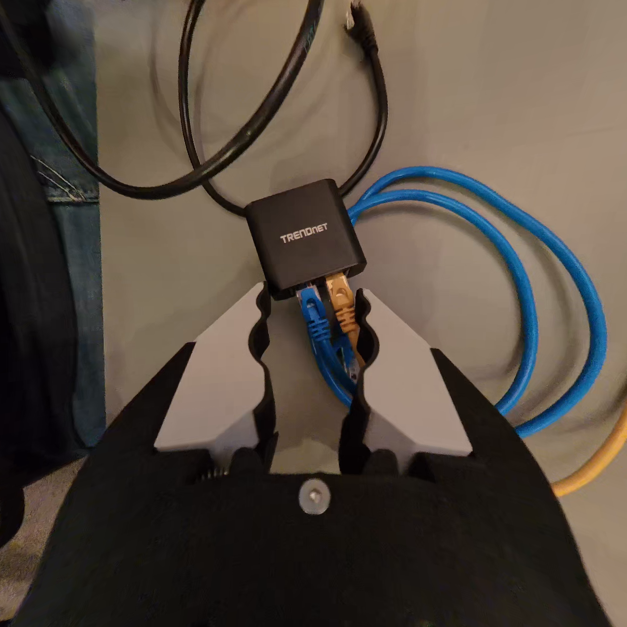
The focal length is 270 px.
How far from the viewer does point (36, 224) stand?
0.220 metres

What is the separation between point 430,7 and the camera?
0.560ft

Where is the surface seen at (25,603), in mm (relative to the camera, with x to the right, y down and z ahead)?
(-45, 45, 41)

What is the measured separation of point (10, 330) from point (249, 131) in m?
0.255

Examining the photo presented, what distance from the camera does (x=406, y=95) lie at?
0.562 feet

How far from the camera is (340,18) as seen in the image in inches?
7.20

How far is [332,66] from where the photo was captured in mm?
183

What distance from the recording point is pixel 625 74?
14.7cm

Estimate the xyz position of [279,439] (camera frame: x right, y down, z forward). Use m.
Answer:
(-0.023, 0.085, 0.177)

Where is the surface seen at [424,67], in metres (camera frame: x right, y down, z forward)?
(0.070, -0.156, 0.170)

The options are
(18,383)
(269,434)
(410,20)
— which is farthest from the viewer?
(18,383)

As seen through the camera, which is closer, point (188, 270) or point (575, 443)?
point (575, 443)

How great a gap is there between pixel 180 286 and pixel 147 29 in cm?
21.5

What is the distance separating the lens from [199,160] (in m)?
0.202

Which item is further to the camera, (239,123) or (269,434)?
(239,123)

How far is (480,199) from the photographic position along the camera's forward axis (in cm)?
15.9

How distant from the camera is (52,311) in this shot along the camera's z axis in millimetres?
224

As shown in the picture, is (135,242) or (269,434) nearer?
(269,434)

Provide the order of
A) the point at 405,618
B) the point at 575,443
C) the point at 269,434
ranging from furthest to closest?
the point at 575,443 > the point at 269,434 > the point at 405,618

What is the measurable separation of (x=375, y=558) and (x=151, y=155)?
0.273 meters

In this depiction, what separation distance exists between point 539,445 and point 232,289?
0.209 metres

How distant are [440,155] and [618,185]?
0.307ft

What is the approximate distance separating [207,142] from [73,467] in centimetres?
139.5
